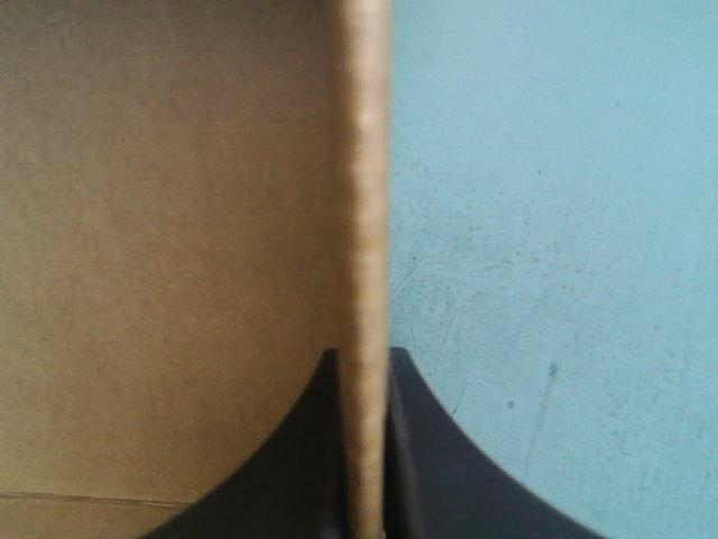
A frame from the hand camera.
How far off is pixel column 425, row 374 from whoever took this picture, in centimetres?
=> ~37.5 centimetres
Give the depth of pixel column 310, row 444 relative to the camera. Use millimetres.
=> ~82 millimetres
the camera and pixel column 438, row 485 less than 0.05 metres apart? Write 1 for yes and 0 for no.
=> 0
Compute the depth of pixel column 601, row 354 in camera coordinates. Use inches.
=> ~14.9 inches
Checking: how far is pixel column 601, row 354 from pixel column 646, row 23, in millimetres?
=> ~279 millimetres
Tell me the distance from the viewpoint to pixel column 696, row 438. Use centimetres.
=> ~36.4 centimetres
